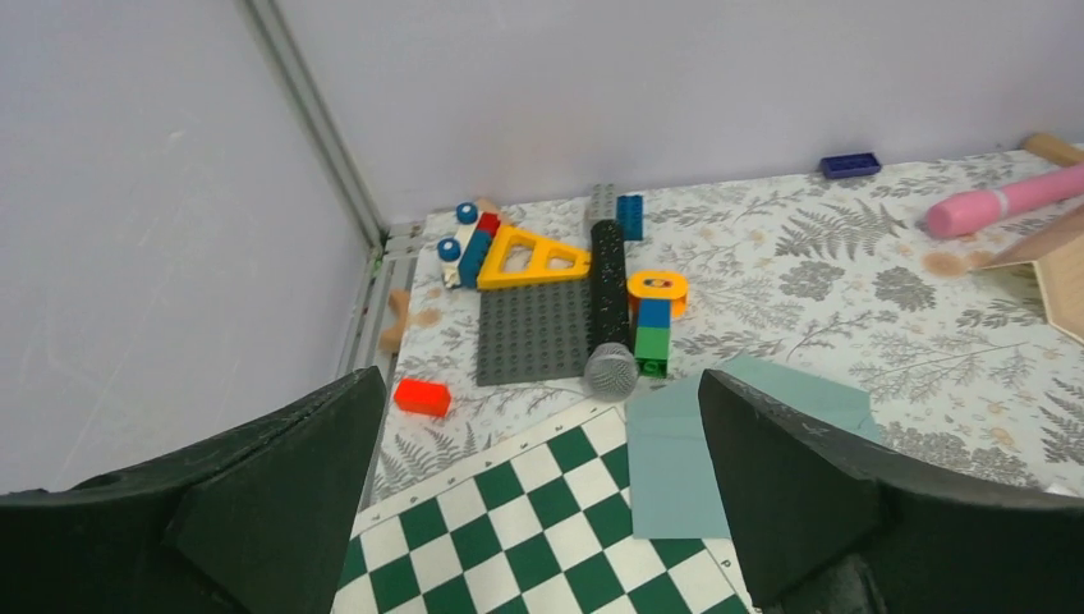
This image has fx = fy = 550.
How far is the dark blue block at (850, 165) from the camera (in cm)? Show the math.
Real span: about 6.8 cm
Endpoints: (821, 169), (878, 162)
Span in the image = sqrt((878 - 821)^2 + (169 - 162)^2) = 57 px
Distance = focal length * real span / span in the image = 550 * 6.8 / 57 = 65.6 cm
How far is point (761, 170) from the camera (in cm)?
72.1
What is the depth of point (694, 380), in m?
0.516
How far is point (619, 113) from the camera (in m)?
0.655
